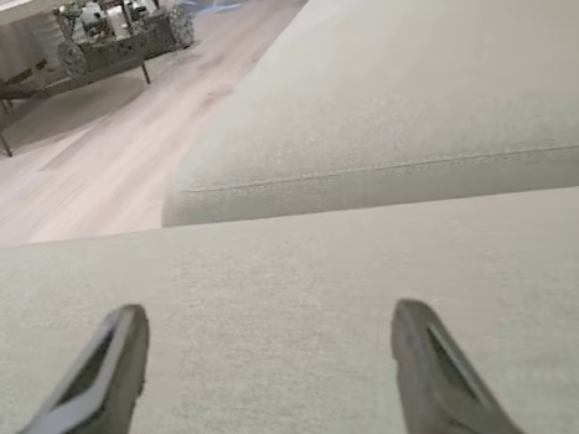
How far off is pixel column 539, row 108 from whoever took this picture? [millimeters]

599 millimeters

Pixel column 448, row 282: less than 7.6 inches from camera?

no

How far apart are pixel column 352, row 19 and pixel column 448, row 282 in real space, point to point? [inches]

30.1 inches

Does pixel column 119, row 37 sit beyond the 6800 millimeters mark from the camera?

no

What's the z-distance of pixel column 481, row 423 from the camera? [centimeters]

8.3 centimeters

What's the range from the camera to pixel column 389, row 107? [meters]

0.663 meters

